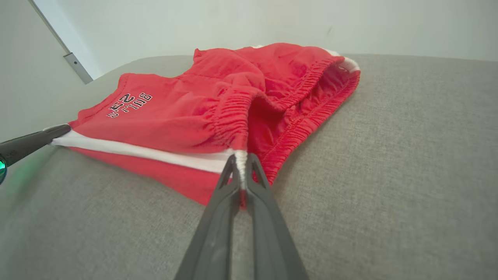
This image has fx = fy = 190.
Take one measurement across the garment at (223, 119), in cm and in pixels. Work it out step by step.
Real size ≈ 29.2 cm
Edge pixels: (98, 159), (359, 77)
Apparent size = sqrt((359 - 98)^2 + (159 - 77)^2) = 274 px
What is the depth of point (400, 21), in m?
0.35
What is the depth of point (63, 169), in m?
0.21
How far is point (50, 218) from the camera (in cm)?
17.1
